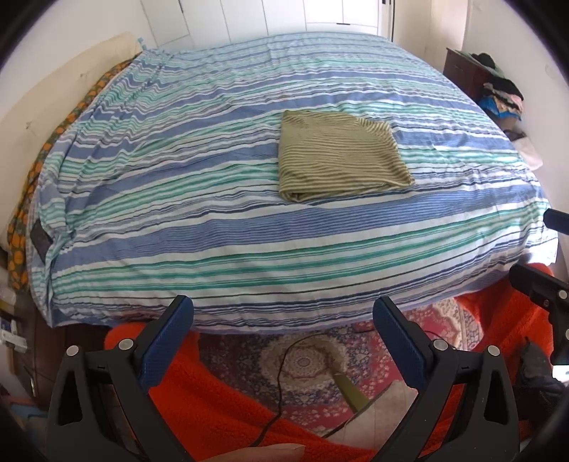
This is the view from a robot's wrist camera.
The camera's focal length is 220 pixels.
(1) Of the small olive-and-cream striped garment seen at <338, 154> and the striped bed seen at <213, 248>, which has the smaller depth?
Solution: The striped bed
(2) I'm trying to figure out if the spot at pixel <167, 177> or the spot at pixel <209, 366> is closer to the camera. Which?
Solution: The spot at pixel <167, 177>
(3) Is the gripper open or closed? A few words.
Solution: It is open.
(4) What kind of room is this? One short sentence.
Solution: It looks like a bedroom.
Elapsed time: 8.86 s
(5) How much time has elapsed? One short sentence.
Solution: The elapsed time is 8.86 s.
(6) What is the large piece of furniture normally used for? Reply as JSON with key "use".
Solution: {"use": "sleeping"}
